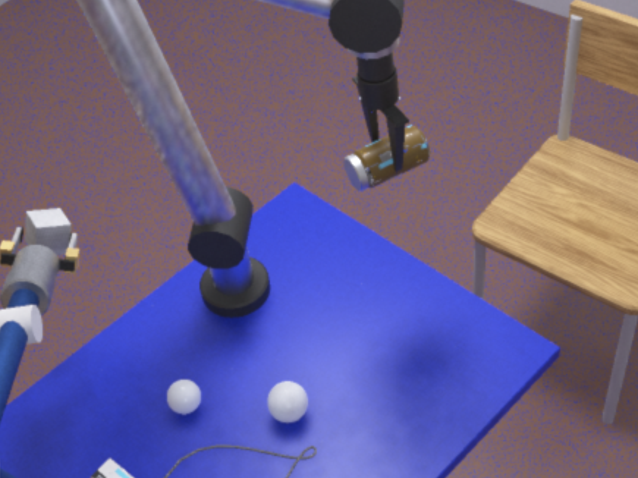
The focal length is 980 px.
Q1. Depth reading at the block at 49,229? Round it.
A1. Roughly 5 feet

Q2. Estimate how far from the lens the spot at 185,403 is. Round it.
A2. Roughly 5 feet

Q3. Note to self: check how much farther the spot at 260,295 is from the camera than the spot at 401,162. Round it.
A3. Roughly 1 foot

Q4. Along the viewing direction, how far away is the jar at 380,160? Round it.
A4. Roughly 5 feet

